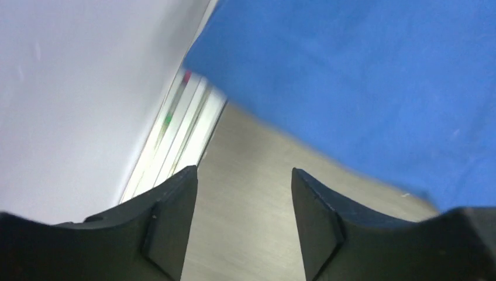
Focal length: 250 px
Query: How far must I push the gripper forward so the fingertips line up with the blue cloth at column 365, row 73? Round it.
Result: 17 cm.
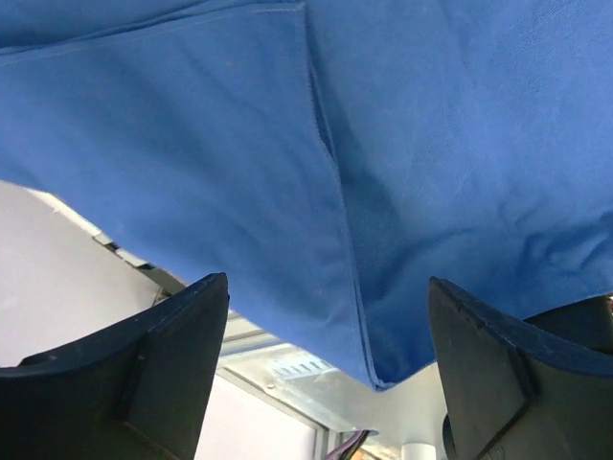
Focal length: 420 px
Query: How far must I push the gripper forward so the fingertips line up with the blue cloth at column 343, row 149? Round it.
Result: 8 cm.
